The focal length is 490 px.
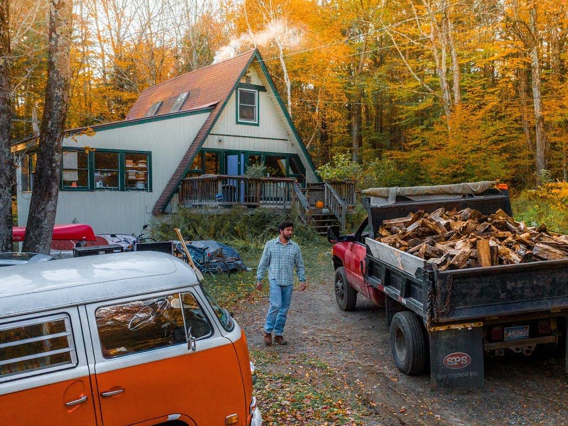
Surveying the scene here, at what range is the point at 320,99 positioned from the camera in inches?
1254

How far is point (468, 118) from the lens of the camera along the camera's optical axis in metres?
22.4

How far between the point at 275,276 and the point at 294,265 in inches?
15.5

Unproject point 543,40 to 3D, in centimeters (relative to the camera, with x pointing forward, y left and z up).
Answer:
(2828, -1496, 994)

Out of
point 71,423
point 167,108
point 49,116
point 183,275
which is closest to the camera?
point 71,423

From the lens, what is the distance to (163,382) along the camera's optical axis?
353cm

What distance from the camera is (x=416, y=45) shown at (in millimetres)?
28461

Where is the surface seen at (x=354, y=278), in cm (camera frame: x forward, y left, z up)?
(825, -119, -111)

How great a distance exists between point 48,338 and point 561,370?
553 centimetres

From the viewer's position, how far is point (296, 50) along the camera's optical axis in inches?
1248

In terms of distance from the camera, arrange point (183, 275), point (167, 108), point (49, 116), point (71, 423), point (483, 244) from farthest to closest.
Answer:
point (167, 108), point (49, 116), point (483, 244), point (183, 275), point (71, 423)

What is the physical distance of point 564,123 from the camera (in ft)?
80.6

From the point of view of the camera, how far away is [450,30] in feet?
81.9

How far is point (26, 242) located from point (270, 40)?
85.6ft

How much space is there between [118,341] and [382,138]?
32.0 metres

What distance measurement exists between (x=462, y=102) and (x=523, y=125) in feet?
15.3

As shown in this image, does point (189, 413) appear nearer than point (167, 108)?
Yes

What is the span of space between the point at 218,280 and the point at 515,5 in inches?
765

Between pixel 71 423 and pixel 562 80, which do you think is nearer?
pixel 71 423

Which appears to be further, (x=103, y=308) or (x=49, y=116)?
(x=49, y=116)

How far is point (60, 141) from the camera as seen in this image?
996 cm

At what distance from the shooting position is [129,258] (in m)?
4.26

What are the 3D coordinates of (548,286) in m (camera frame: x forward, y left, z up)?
(5.06, -2.72, -0.75)
